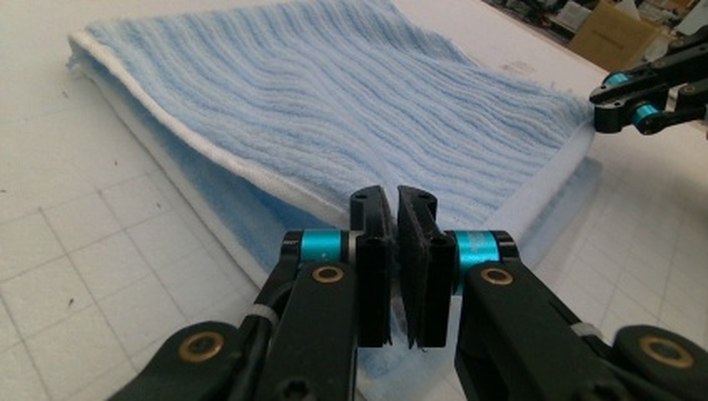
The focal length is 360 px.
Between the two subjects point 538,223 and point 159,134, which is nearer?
point 159,134

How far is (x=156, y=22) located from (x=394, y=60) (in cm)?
16.1

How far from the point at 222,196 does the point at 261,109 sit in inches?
2.35

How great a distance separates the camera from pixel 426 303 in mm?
80

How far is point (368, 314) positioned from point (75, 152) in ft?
0.52

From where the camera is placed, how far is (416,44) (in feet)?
0.97

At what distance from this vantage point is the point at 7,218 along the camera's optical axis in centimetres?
13.4

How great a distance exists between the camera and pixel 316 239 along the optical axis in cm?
8.5

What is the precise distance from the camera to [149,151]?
172 mm

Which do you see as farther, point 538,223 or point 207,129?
point 538,223

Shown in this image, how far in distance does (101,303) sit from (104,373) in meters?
0.02

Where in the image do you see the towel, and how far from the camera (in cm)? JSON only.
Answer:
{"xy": [334, 107], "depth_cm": 21.5}

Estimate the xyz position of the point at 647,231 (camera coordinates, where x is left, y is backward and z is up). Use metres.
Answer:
(-0.199, -0.244, -0.021)

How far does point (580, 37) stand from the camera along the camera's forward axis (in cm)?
257.0

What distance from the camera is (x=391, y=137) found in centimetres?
21.7

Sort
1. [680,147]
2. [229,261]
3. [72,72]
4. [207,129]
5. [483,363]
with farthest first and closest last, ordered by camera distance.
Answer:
[680,147]
[72,72]
[207,129]
[229,261]
[483,363]

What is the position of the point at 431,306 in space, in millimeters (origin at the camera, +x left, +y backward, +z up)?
(-17, -80, -23)

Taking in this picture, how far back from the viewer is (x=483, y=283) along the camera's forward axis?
0.07m
